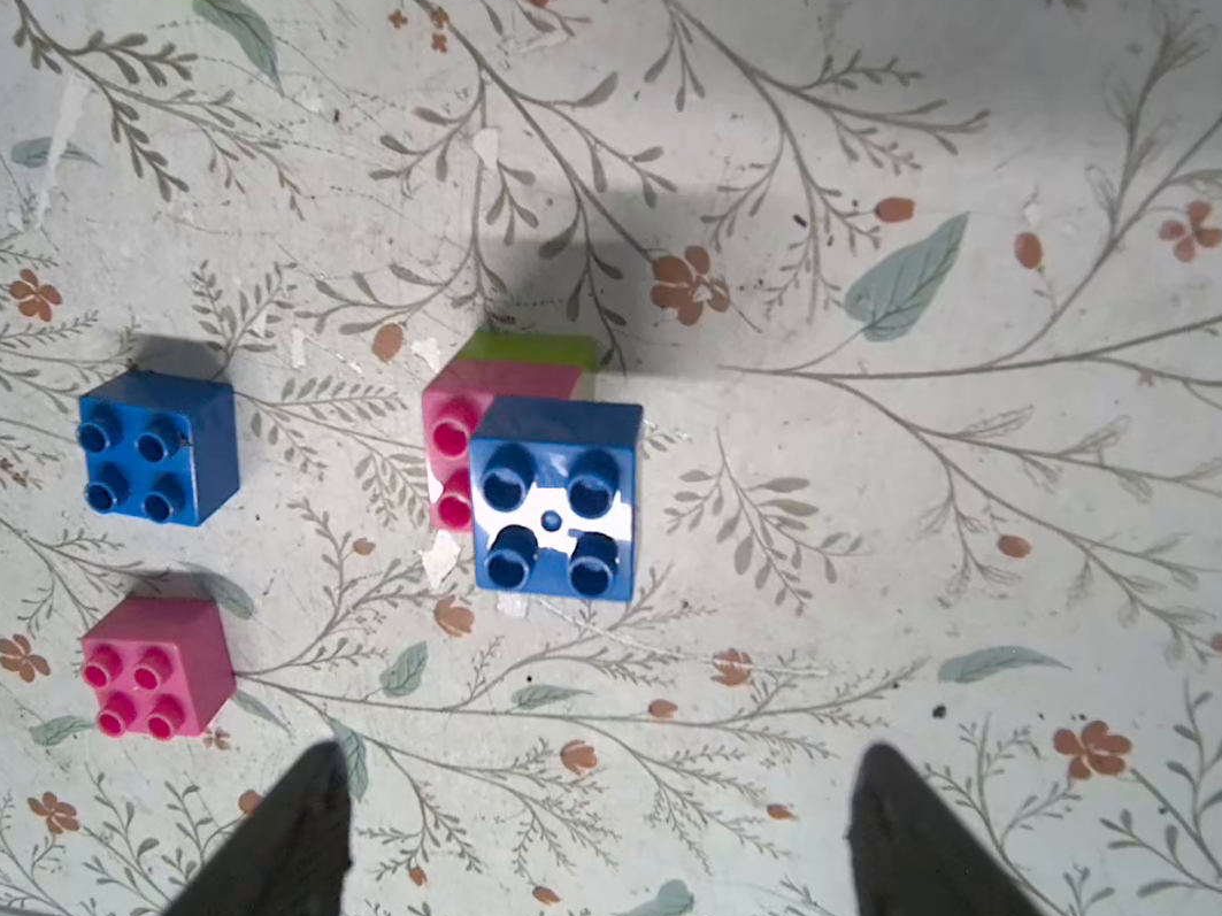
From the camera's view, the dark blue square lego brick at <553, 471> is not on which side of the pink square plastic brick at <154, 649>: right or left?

left

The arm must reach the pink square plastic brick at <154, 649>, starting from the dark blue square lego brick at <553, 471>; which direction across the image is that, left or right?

left

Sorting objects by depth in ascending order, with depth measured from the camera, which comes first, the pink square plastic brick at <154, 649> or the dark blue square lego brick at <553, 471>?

the dark blue square lego brick

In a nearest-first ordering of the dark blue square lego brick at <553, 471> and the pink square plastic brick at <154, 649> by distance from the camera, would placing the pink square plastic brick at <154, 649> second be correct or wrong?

correct

